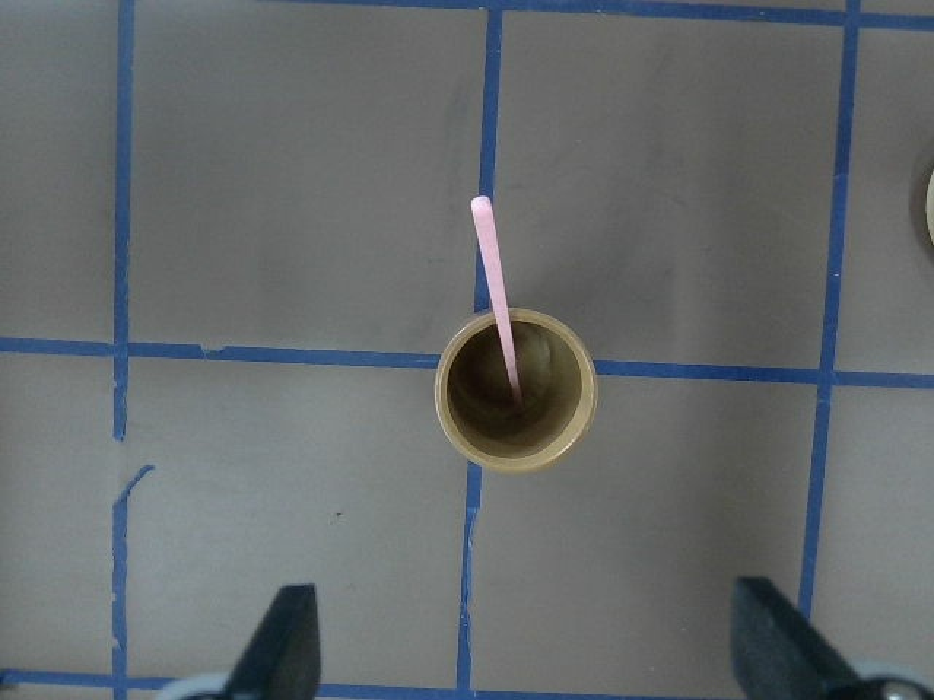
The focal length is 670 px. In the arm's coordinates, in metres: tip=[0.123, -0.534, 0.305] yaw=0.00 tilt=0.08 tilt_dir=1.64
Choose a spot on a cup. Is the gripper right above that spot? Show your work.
Cup: at (511, 438)
Where the gripper would land: (498, 462)
Error right in the image ≈ 0.009 m
Error up in the image ≈ 0.004 m
Image right, in the arm's axes = (cos(yaw), sin(yaw)) = (cos(0.00), sin(0.00)) = (1.000, 0.000)
Image up, in the arm's axes = (-sin(yaw), cos(yaw)) = (0.000, 1.000)
Move = error right * image right + error up * image up = 0.009 * (1.000, 0.000) + 0.004 * (0.000, 1.000) = (0.009, 0.004) m
Goal = tip + move = (0.123, -0.534) + (0.009, 0.004) = (0.132, -0.530) m
Distance to move = sqrt(0.009^2 + 0.004^2) = 0.010 m
Lined up (within 0.02 m)? 0.010 < 0.02, so yes
